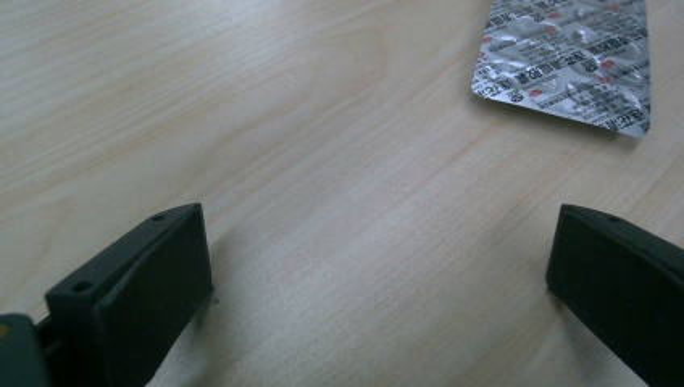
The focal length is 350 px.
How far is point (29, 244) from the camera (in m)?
0.10
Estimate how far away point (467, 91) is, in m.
0.13
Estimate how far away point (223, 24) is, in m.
0.14
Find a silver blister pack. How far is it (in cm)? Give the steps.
Pixel: (563, 66)
Edge pixels: (476, 68), (649, 68)
Size in pixels = 649 - 476 = 173 px
Physical size: about 5.9 cm
Distance from the camera = focal length * physical size / size in pixels = 350 * 5.9 / 173 = 11.9 cm
